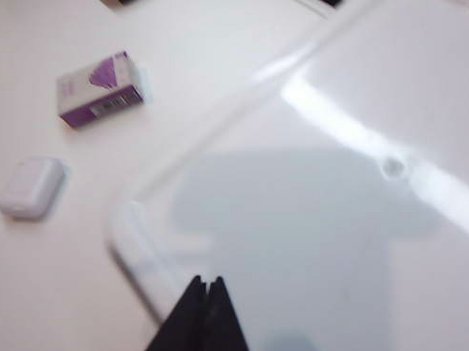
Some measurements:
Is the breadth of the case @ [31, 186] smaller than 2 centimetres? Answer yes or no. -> no
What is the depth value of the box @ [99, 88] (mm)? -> 410 millimetres
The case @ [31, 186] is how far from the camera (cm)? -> 36.2 centimetres
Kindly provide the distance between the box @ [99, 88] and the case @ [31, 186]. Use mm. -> 107 millimetres
